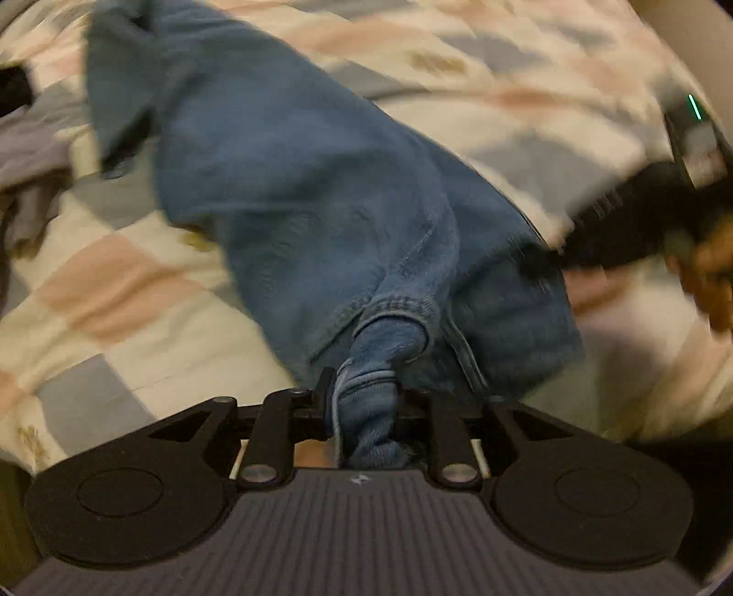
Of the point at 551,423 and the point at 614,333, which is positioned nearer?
the point at 551,423

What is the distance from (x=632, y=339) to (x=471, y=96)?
1.202 ft

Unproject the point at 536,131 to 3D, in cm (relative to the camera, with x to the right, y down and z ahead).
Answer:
(23.7, -21.8, 37.8)

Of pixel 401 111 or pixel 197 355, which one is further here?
pixel 401 111

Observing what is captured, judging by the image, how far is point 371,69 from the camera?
39.6cm

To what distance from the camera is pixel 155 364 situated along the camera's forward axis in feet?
0.897

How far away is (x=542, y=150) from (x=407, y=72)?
0.687 ft

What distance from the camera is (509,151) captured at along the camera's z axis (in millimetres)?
356

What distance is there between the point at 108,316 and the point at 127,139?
0.755ft

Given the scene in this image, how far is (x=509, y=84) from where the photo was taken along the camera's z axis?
1.347 feet

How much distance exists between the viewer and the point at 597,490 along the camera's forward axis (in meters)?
0.046

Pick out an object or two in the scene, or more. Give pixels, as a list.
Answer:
- dark black fabric (14,90)
- crumpled grey-lilac cloth (32,184)

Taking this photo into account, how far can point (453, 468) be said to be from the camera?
0.061 m

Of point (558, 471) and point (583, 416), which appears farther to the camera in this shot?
point (583, 416)

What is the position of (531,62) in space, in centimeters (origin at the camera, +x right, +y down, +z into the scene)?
(29.4, -39.9, 43.3)

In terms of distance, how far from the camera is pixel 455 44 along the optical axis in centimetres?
42.8

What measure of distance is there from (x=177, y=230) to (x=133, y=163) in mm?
137

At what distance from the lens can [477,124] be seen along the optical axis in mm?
374
